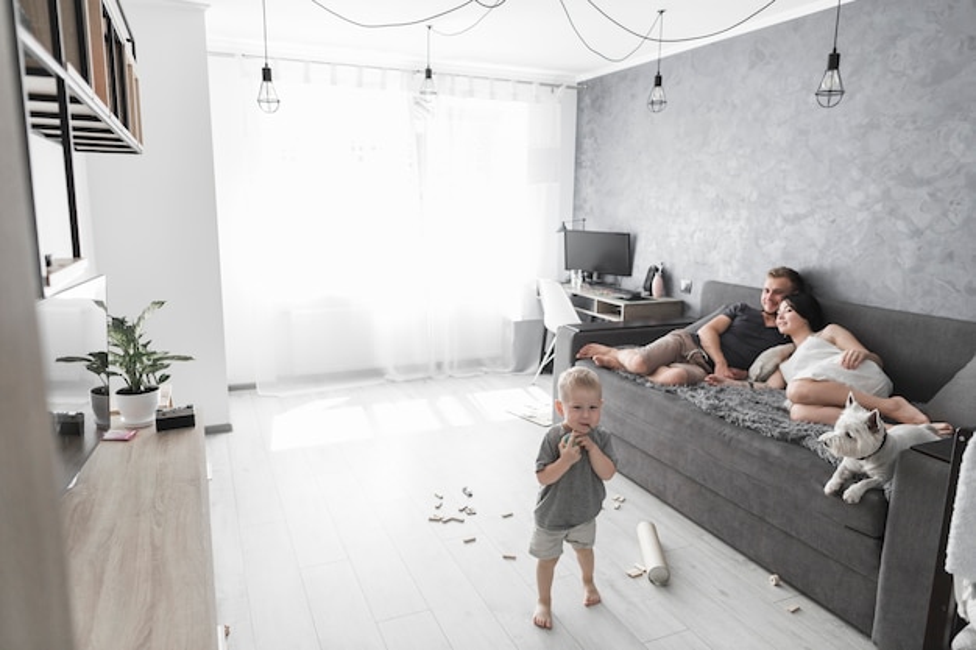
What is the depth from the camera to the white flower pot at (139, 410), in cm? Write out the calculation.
Edge pixels: (114, 399), (159, 399)
Physical size parallel to the image plane: about 15.6 cm
Apparent size = 159 - 114 = 45 px
Focal length: about 660 px
Depth = focal length * physical size / apparent size = 660 * 15.6 / 45 = 228.8 cm
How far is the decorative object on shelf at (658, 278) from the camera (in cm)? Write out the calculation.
Edge pixels: (657, 263), (660, 298)
Physical size parallel to the image plane: about 26.3 cm
Apparent size = sqrt((660 - 657)^2 + (298 - 263)^2) = 35 px
Depth = focal length * physical size / apparent size = 660 * 26.3 / 35 = 495.9 cm
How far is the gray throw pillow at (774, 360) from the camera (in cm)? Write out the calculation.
Edge pixels: (751, 382), (791, 342)
Physical size parallel to the image plane: about 30.8 cm
Apparent size = sqrt((791 - 751)^2 + (382 - 342)^2) = 57 px
Depth = focal length * physical size / apparent size = 660 * 30.8 / 57 = 356.6 cm
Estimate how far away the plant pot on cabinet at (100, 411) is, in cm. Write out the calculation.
Edge pixels: (99, 386), (102, 430)
Physical size parallel to the image plane: about 15.3 cm
Apparent size = sqrt((102 - 99)^2 + (430 - 386)^2) = 44 px
Depth = focal length * physical size / apparent size = 660 * 15.3 / 44 = 229.5 cm
